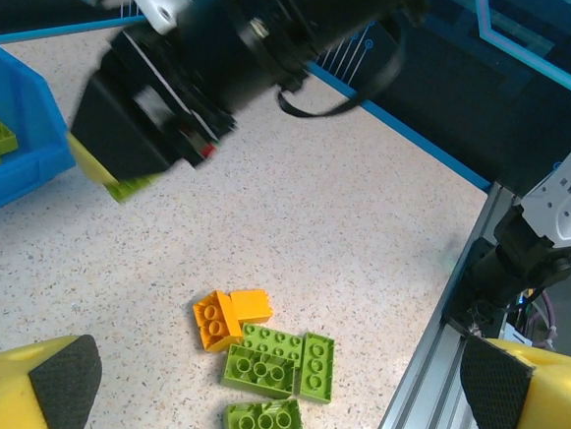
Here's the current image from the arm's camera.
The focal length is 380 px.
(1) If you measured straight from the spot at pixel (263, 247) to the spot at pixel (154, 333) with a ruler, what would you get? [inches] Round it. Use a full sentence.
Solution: The actual distance between the spot at pixel (263, 247) and the spot at pixel (154, 333) is close to 6 inches.
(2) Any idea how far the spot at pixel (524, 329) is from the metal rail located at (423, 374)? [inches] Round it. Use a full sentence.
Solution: A straight line from the spot at pixel (524, 329) to the metal rail located at (423, 374) would be 8 inches long.
